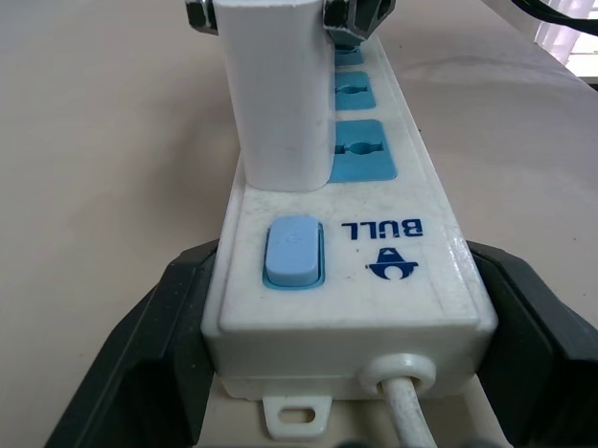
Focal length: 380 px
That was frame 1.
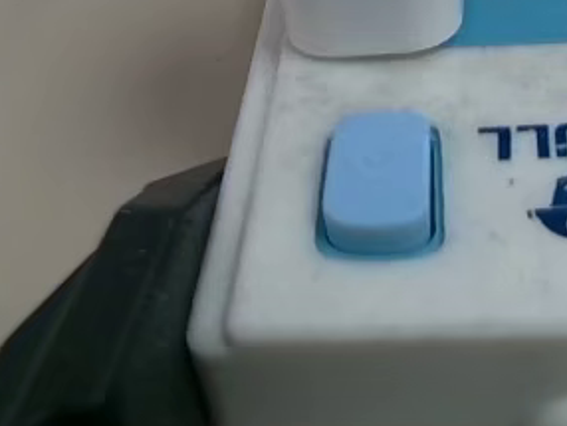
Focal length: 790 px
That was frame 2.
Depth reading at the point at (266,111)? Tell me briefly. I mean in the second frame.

The camera is 9.3 centimetres from the point at (266,111).

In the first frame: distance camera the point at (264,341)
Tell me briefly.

About 7.1 centimetres.

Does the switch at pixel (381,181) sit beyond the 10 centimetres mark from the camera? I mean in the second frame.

nope

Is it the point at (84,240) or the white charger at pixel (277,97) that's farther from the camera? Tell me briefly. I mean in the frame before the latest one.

The point at (84,240) is the more distant one.

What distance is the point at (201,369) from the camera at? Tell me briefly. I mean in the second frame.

About 7.4 centimetres from the camera.

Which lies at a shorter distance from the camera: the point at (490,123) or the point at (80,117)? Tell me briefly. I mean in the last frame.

The point at (490,123) sits closer.

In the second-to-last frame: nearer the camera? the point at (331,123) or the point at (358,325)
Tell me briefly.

The point at (358,325), I think.

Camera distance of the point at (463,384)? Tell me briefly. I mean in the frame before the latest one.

8.1 centimetres, roughly.

